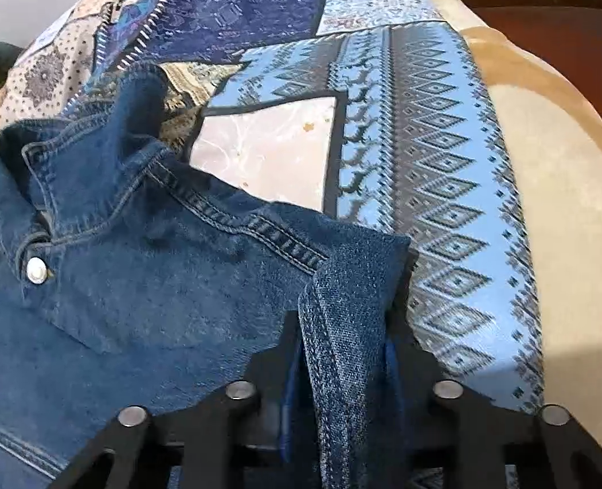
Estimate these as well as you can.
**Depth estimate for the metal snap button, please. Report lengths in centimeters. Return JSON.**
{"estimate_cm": 19.6}

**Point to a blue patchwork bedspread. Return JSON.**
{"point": [436, 201]}

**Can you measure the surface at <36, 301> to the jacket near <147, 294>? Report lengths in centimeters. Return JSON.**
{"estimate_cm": 10.4}

